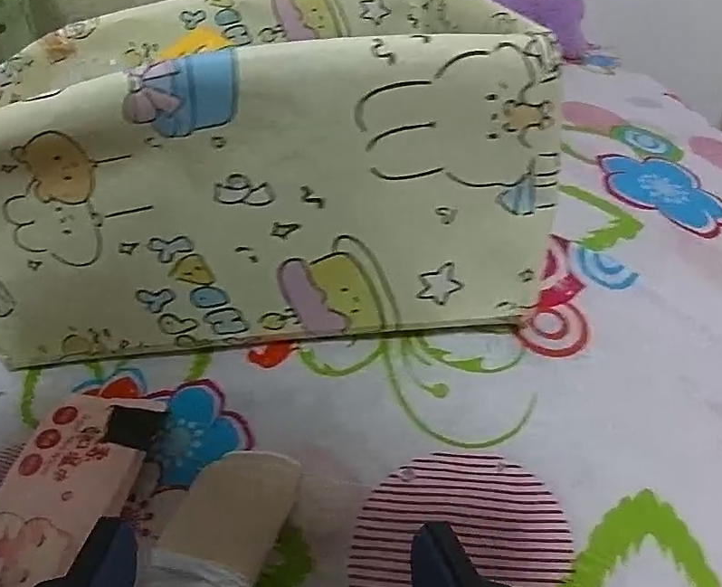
[request] Which of the spot at x=218, y=300 and the spot at x=637, y=586 is at the greater distance from the camera?
A. the spot at x=637, y=586 B. the spot at x=218, y=300
[reply] B
[request] What is the distance between the camera and the spot at x=663, y=223?
A. 23.8 cm B. 13.1 cm
[reply] A
[request] Determine the additional camera distance of the spot at x=548, y=375 over the spot at x=460, y=151.
A. 2.9 cm B. 9.4 cm C. 6.4 cm D. 4.3 cm
[reply] A
[request] Compute the depth of the spot at x=441, y=56 in camera coordinates.
A. 12.2 cm B. 26.1 cm
[reply] A
